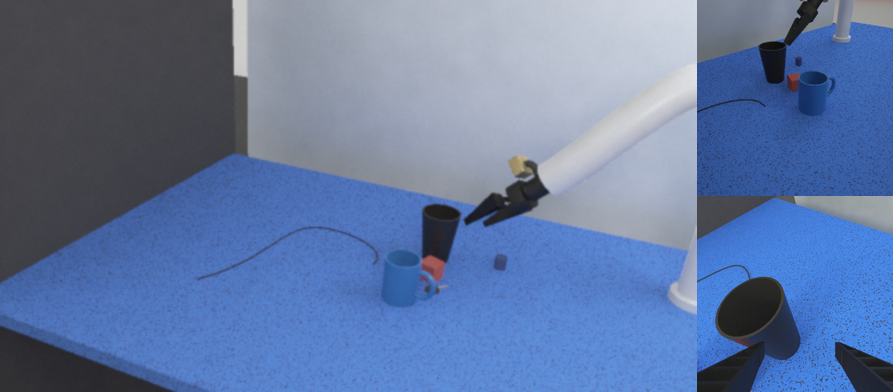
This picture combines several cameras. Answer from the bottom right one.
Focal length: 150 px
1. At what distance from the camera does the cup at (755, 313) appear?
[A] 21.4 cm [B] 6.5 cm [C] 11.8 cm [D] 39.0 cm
A
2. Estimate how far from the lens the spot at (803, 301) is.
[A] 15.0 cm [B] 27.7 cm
B
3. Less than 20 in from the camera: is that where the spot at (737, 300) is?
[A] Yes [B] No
A
